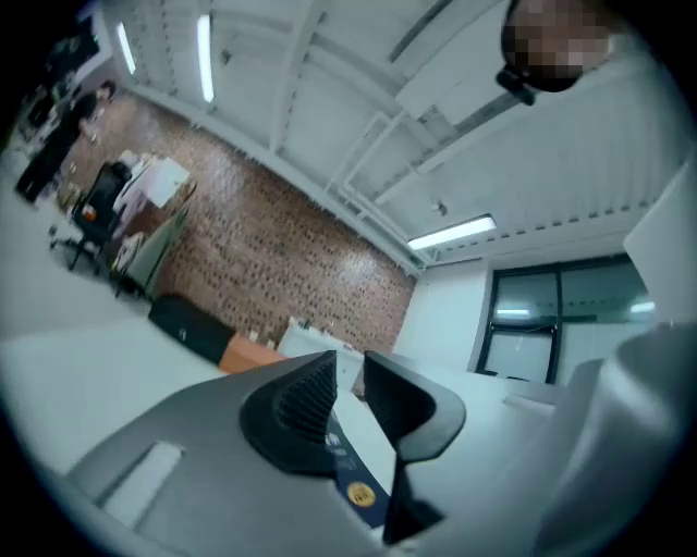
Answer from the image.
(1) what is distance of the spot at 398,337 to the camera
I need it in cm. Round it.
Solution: Looks like 274 cm.
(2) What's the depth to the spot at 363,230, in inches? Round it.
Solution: Its depth is about 101 in.
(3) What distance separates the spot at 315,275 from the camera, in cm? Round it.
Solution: Depth: 224 cm.
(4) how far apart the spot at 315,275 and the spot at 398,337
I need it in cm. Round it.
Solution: They're about 180 cm apart.
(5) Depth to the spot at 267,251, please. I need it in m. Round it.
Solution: Roughly 1.99 m from the viewpoint.
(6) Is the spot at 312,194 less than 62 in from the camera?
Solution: No
